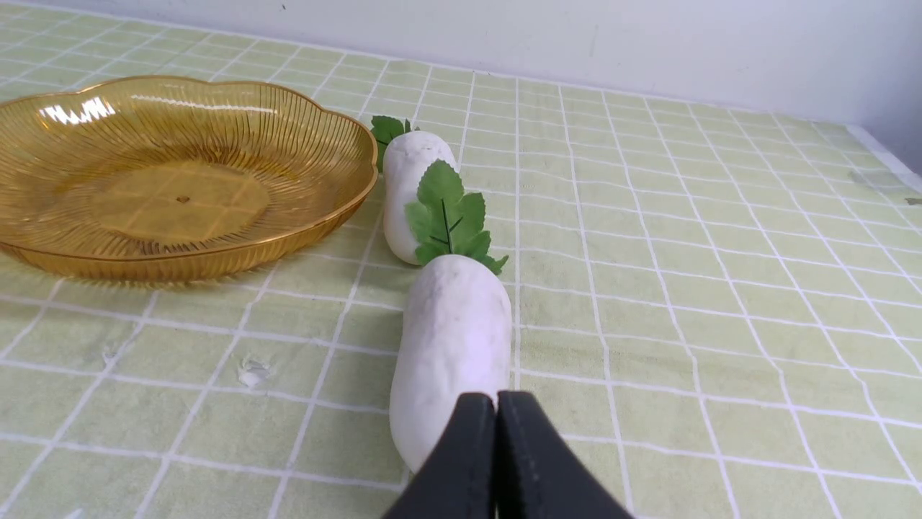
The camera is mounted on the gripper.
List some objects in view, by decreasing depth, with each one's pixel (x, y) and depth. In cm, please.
amber plastic bowl: [145, 179]; 44.0 cm
white radish: [406, 158]; 41.0 cm
white radish: [456, 339]; 27.1 cm

